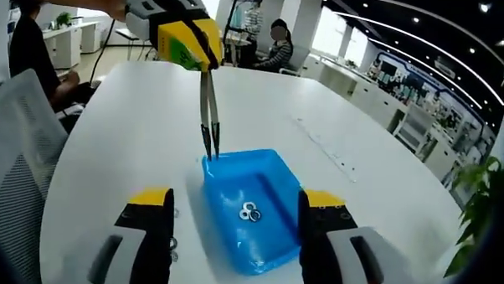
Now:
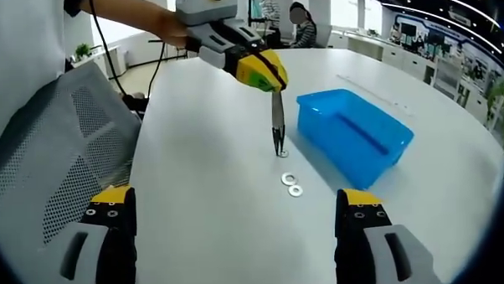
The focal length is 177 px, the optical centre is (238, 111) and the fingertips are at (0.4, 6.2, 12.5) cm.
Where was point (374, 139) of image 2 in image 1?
[288, 214]
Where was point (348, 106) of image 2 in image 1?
[271, 169]
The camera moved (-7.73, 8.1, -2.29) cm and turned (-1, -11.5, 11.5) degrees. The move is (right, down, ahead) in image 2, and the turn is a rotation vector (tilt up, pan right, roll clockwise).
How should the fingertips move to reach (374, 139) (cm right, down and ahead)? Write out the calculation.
In image 1: (288, 214)
Lens distortion: too large to triangulate
Depth: about 22.3 cm
Right of the camera: about 22.3 cm
Down from the camera: about 4.6 cm
Offset = (right, down, depth) - fingertips = (22.3, 4.6, 22.3) - (0.4, 6.2, 12.5) = (21.9, -1.6, 9.8) cm
Between the fingers? no
